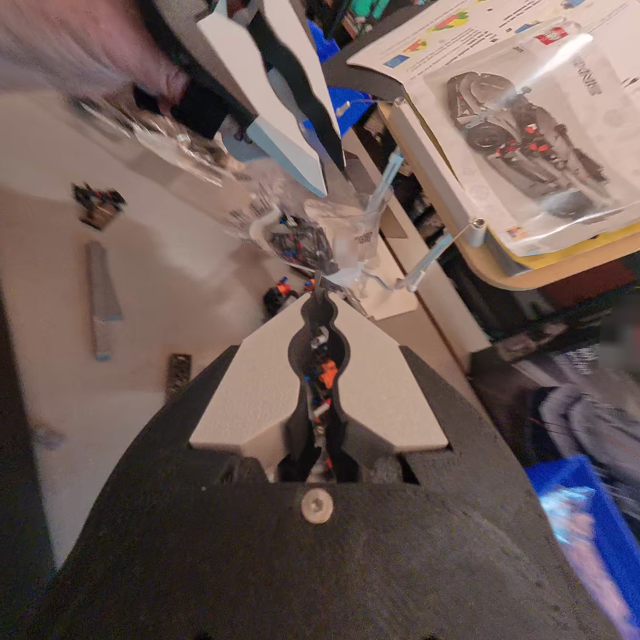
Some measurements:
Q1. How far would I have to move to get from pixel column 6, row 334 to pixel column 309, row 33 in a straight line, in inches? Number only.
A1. 10.4

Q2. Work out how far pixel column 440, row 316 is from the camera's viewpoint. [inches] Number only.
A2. 20.4

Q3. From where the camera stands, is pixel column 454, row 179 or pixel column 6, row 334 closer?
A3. pixel column 6, row 334

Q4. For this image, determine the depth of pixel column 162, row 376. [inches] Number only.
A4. 8.4

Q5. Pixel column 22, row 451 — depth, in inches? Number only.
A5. 5.8

